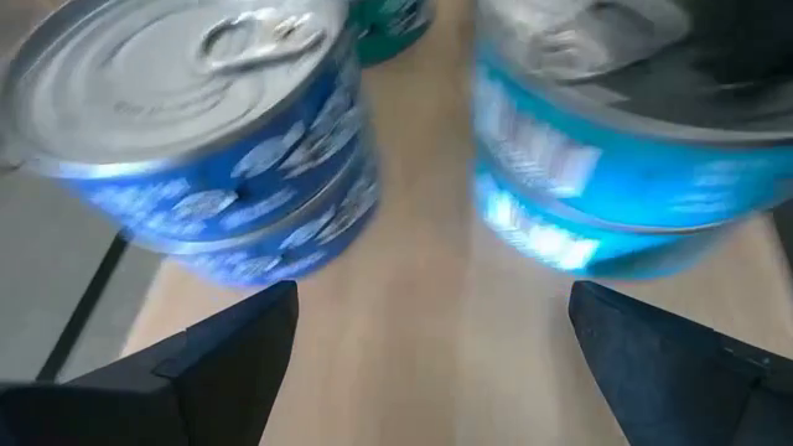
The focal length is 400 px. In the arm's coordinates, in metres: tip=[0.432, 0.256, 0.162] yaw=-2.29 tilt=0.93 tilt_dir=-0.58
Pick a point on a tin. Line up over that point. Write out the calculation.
Tin: at (279, 253)
Where the gripper would land: (441, 312)
Gap right in the picture ≈ -0.043 m
Gap up in the picture ≈ 0.011 m
Picture right, in the arm's axes = (cos(yaw), sin(yaw)) = (cos(-2.29), sin(-2.29)) = (-0.659, -0.752)
Picture up, in the arm's axes = (-sin(yaw), cos(yaw)) = (0.752, -0.659)
Move = gap right · picture right + gap up · picture up = -0.043 · (-0.659, -0.752) + 0.011 · (0.752, -0.659) = (0.037, 0.025) m
New position = tip + move = (0.432, 0.256) + (0.037, 0.025) = (0.469, 0.281) m
Distance to move = √(0.037² + 0.025²) = 0.045 m
Already lined up (within 0.02 m)? 0.045 ≥ 0.02, so no
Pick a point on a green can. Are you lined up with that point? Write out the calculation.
Green can: at (394, 20)
Where the gripper would land: (441, 312)
Gap right in the picture ≈ -0.012 m
Gap up in the picture ≈ 0.121 m
Picture right, in the arm's axes = (cos(yaw), sin(yaw)) = (cos(-2.29), sin(-2.29)) = (-0.659, -0.752)
Picture up, in the arm's axes = (-sin(yaw), cos(yaw)) = (0.752, -0.659)
Move = gap right · picture right + gap up · picture up = -0.012 · (-0.659, -0.752) + 0.121 · (0.752, -0.659) = (0.099, -0.071) m
New position = tip + move = (0.432, 0.256) + (0.099, -0.071) = (0.531, 0.185) m
Distance to move = √(0.099² + (-0.071)²) = 0.122 m
Lined up (within 0.02 m)? 0.122 ≥ 0.02, so no
